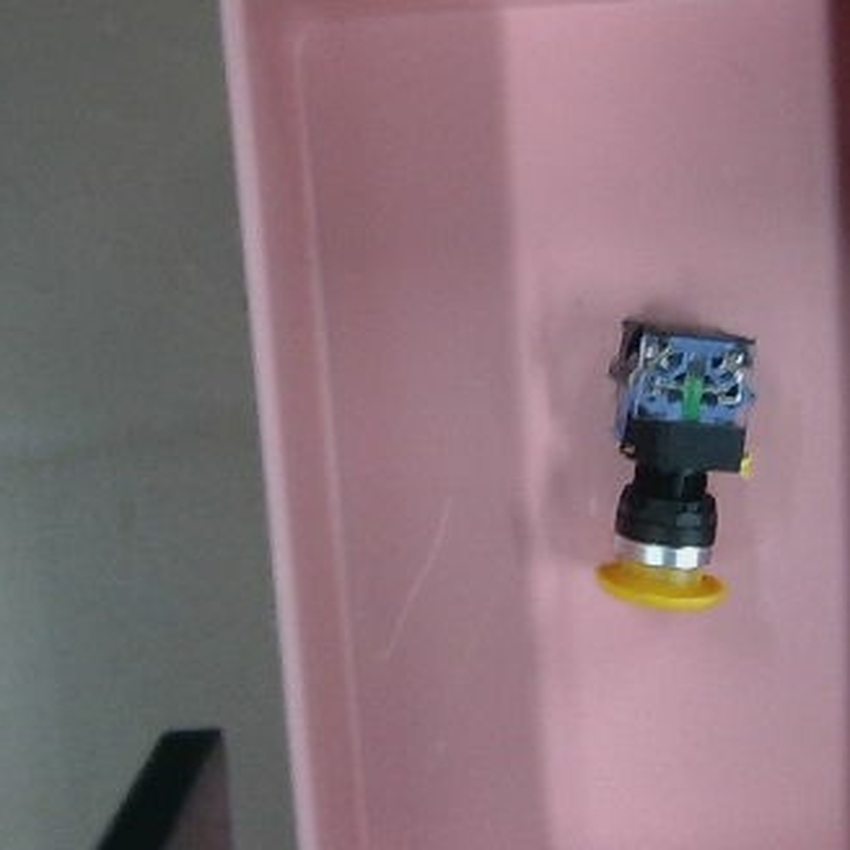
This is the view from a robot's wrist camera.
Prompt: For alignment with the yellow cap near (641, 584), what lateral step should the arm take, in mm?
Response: 29 right

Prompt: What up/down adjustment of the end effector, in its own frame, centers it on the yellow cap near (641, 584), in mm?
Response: 39 down

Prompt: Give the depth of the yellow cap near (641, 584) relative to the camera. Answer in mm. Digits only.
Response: 338

